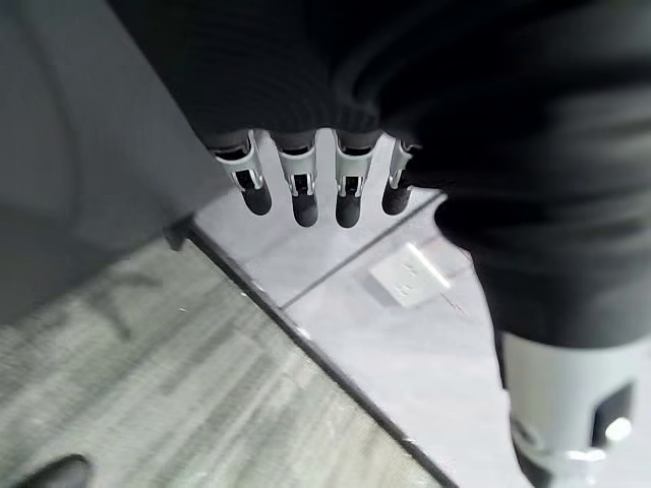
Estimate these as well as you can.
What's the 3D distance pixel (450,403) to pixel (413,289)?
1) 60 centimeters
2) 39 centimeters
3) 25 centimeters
3) 25 centimeters
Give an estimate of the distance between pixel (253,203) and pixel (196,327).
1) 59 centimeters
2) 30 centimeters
1) 59 centimeters
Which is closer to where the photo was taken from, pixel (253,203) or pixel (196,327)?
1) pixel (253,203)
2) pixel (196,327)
1) pixel (253,203)
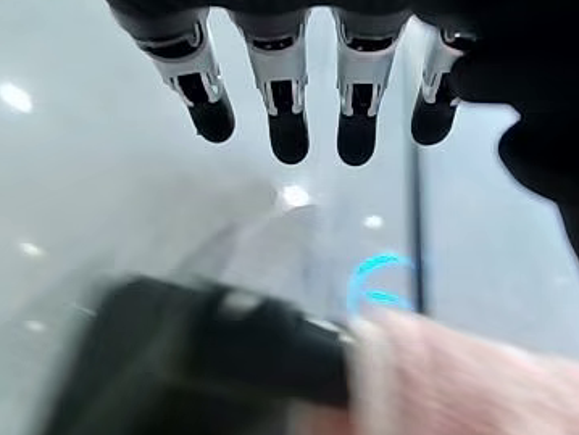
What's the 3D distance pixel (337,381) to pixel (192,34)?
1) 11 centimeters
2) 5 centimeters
1) 11 centimeters
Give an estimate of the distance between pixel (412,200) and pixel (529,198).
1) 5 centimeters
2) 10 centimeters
2) 10 centimeters
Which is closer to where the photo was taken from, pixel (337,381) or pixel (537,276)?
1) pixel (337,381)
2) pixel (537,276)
1) pixel (337,381)
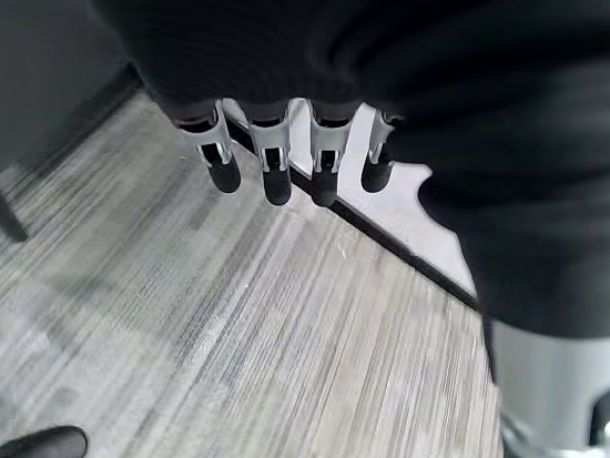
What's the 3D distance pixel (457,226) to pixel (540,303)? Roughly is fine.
2 centimeters
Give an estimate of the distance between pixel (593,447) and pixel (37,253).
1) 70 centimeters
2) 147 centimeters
1) 70 centimeters
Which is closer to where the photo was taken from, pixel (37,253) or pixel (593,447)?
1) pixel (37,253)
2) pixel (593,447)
2) pixel (593,447)
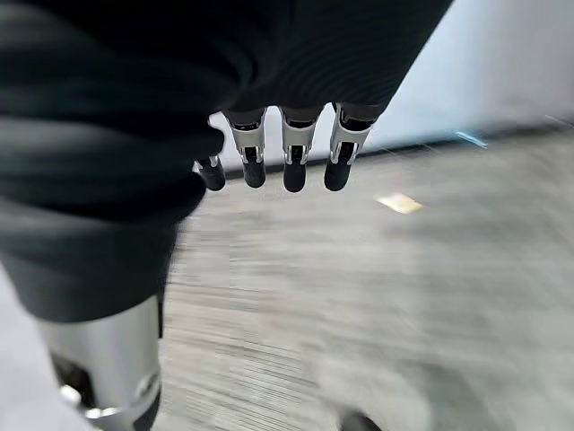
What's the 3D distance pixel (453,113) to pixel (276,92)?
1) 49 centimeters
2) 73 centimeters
2) 73 centimeters
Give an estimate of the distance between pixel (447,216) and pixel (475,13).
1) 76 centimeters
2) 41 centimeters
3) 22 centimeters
2) 41 centimeters
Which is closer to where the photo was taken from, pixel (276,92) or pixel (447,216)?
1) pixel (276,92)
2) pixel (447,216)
1) pixel (276,92)
